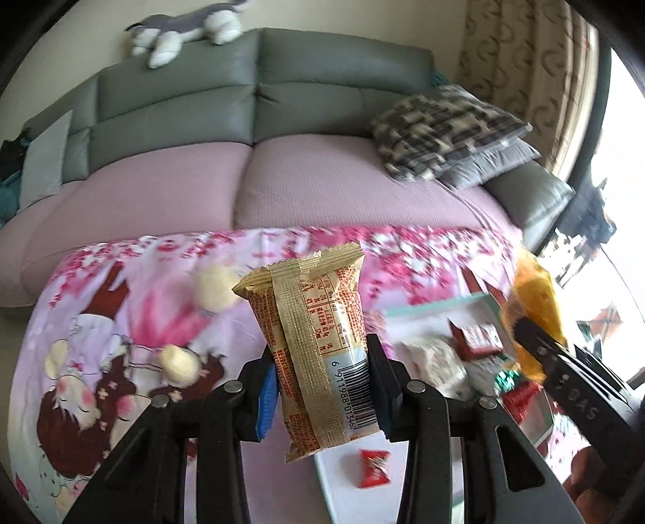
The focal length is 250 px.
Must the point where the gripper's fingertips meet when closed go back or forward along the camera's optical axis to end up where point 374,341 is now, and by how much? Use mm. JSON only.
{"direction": "back", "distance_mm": 22}

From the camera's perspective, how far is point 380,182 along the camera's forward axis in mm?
526

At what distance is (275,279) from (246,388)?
0.047 m

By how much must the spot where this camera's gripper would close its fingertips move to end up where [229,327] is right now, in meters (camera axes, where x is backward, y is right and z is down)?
(-0.144, -0.108, 0.025)

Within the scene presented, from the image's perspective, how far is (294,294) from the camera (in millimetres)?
100

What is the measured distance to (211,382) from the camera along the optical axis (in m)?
0.227

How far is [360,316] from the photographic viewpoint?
104 millimetres

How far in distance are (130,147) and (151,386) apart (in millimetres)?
928

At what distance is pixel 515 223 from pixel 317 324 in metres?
0.761

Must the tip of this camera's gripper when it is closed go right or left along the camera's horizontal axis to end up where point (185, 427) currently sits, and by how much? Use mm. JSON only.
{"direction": "left", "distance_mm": 45}

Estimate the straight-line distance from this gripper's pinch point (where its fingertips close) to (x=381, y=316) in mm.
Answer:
125

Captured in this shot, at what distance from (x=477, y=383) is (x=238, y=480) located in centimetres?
26.8

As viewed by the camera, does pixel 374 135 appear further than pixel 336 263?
Yes

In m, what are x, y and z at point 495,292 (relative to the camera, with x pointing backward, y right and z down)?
(-0.349, 0.298, 0.026)

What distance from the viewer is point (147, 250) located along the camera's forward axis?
33.9cm

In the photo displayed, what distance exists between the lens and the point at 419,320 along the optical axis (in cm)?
30.0

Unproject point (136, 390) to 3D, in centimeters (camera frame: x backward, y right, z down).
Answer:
(-20.0, -20.9, 12.8)

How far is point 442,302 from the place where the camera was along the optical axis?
29.1 cm

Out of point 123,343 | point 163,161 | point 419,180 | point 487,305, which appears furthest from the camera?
point 163,161

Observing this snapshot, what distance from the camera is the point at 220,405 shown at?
0.067 meters

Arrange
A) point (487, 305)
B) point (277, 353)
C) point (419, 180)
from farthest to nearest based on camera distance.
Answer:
point (419, 180), point (487, 305), point (277, 353)

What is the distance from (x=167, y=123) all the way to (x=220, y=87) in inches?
9.35

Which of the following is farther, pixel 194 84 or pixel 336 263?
pixel 194 84

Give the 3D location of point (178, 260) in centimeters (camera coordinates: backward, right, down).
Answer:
(-32.4, -21.2, -2.6)

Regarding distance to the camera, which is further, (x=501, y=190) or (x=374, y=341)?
(x=501, y=190)

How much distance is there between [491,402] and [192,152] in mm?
877

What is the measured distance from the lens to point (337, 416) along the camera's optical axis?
0.091 metres
